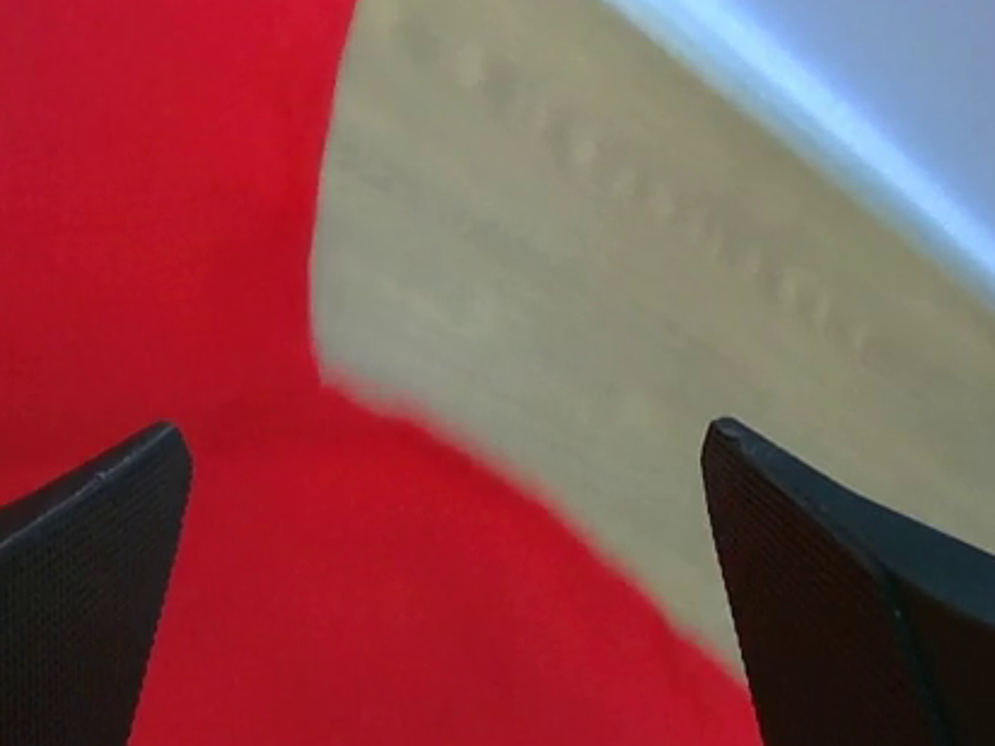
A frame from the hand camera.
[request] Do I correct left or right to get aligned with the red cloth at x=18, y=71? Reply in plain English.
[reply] I'd say left.
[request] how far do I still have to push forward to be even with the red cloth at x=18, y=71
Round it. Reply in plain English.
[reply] About 5 inches along the axis.
